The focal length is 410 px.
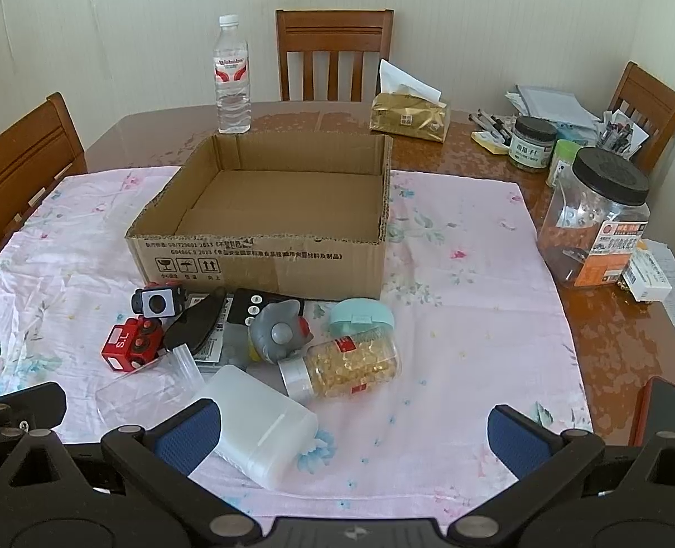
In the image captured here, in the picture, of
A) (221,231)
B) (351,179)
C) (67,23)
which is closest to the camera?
(221,231)

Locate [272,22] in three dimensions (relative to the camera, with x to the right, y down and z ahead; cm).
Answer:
(-23.4, -88.8, 125.4)

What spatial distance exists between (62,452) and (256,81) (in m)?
1.562

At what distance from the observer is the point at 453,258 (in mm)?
460

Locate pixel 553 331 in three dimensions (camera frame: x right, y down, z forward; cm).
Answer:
(21.9, 5.5, 38.0)

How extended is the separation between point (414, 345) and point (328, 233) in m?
0.168

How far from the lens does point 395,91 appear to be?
26.80 inches

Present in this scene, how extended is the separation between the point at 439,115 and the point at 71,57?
5.099 feet

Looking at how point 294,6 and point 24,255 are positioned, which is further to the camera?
point 294,6

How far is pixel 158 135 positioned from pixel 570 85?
1435mm

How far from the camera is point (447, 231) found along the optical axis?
49.7 cm

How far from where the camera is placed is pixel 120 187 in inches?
23.00

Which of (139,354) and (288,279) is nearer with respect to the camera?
(139,354)

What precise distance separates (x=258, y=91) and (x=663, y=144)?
1.425 metres

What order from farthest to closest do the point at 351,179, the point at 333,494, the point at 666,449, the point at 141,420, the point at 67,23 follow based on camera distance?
the point at 67,23
the point at 351,179
the point at 141,420
the point at 333,494
the point at 666,449

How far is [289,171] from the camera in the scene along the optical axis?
579mm

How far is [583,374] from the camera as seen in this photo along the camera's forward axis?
0.343 m

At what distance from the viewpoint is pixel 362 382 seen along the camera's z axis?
31.6cm

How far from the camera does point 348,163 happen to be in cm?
56.7

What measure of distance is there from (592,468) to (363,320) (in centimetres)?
29.8

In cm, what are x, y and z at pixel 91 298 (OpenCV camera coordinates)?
(-28.3, 2.3, 41.7)

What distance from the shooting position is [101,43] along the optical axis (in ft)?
4.140

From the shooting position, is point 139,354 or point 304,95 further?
point 304,95
